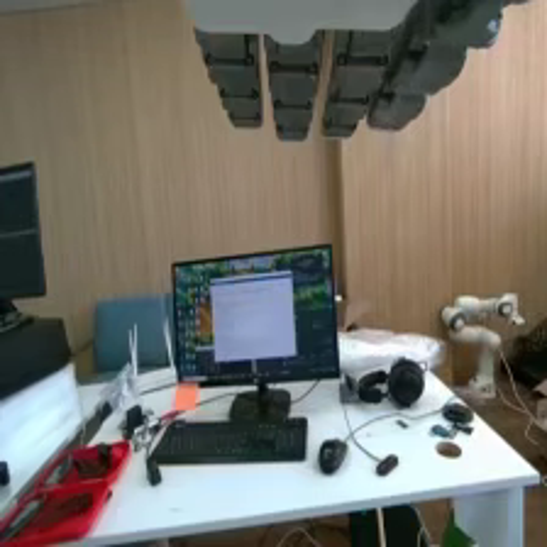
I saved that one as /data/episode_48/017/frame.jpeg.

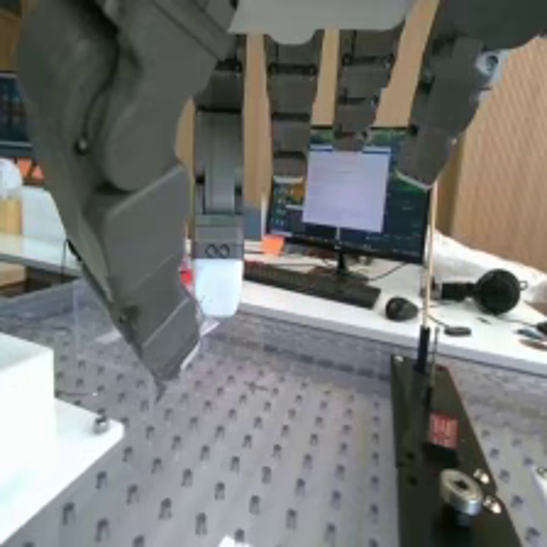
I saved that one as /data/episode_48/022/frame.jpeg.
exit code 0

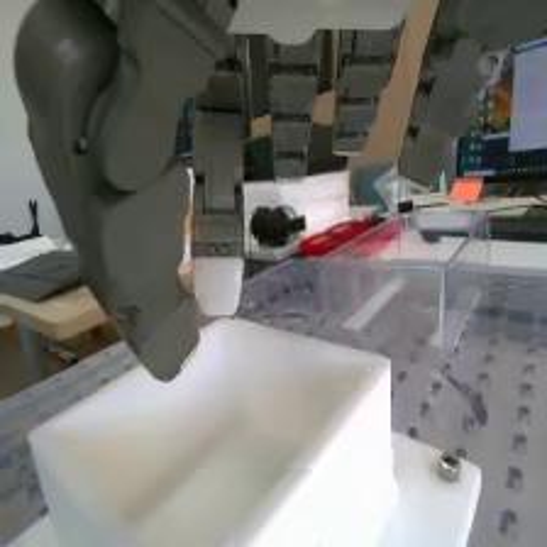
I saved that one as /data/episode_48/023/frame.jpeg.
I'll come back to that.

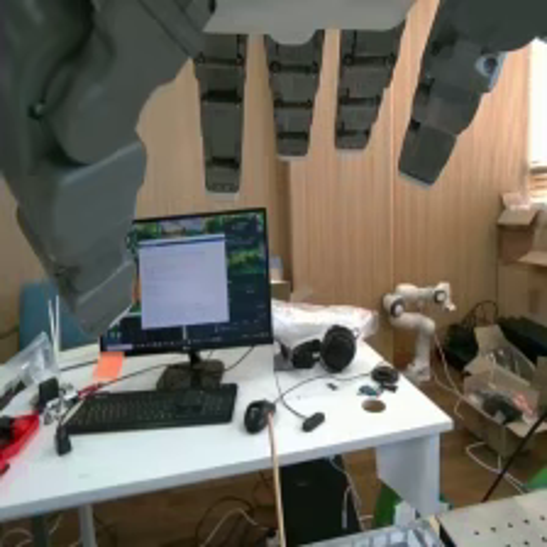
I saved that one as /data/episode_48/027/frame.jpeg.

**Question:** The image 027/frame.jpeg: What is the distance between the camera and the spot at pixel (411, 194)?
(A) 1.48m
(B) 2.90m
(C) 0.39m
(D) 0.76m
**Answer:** B

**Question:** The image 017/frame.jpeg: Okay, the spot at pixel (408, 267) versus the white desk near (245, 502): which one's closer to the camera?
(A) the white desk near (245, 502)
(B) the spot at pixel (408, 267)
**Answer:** A

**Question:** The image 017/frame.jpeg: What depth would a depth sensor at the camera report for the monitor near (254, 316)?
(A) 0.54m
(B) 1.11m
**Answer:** B

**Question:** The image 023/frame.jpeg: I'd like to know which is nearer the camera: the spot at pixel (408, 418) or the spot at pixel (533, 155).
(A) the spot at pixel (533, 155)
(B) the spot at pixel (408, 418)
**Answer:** B

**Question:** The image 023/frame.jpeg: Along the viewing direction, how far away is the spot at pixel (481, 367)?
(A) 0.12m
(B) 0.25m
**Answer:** B

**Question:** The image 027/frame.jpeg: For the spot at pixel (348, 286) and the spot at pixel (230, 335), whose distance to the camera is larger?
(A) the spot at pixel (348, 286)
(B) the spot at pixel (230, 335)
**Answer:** A

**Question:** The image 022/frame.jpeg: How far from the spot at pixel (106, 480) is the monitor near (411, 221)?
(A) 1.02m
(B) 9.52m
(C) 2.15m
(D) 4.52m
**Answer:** A

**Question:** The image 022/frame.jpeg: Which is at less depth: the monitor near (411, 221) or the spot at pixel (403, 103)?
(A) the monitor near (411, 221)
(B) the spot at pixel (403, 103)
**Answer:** A

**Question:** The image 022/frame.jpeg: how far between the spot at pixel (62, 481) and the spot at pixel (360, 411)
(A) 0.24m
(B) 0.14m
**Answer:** A

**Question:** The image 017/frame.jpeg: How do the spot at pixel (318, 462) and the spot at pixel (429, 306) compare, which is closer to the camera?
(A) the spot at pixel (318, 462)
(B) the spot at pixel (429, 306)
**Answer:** A

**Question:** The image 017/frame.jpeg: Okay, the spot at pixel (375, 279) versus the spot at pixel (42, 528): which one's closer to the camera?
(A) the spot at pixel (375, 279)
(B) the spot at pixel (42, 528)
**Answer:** B

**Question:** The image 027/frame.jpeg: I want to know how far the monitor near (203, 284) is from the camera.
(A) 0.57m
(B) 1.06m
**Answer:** B

